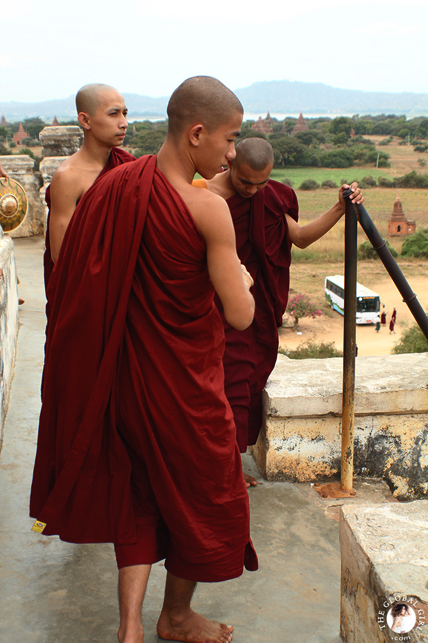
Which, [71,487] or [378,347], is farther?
[378,347]

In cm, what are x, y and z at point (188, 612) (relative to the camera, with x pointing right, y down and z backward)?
(-8, 89, -180)

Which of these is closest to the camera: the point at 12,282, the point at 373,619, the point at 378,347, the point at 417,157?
the point at 373,619

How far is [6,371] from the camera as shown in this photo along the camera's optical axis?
3.24 m

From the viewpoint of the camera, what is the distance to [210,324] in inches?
66.1

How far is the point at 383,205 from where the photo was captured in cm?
3419

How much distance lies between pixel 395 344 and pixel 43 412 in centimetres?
1351

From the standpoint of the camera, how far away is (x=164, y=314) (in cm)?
159

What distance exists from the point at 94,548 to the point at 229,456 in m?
0.88

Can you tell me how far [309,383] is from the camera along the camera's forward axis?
2885 mm

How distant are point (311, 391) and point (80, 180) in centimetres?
141

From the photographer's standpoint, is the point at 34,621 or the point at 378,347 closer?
the point at 34,621

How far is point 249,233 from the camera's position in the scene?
2.68 metres

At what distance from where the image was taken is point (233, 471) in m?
1.73

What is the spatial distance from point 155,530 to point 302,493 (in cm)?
123

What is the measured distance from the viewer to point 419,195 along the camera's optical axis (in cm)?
3891

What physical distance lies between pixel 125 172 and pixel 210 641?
4.59ft

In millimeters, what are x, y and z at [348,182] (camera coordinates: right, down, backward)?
(9451, -9743, -41500)

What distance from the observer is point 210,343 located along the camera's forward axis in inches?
66.4

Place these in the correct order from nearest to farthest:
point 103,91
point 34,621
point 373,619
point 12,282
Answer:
point 373,619 < point 34,621 < point 103,91 < point 12,282

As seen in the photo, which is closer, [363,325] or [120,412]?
[120,412]

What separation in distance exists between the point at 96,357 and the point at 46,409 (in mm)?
250

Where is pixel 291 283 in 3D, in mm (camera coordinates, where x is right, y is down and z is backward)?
(2680, -1304, -20422)
